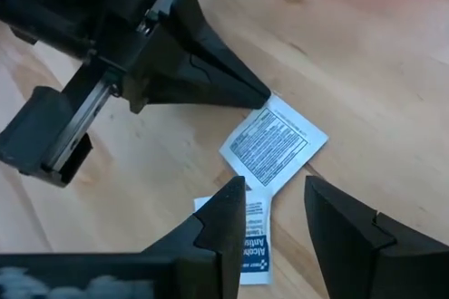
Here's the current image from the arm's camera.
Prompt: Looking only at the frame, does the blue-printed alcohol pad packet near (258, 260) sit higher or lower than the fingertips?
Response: lower

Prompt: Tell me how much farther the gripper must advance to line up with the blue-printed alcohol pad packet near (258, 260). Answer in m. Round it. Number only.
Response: 0.03

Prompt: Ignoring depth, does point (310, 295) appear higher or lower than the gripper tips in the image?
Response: lower

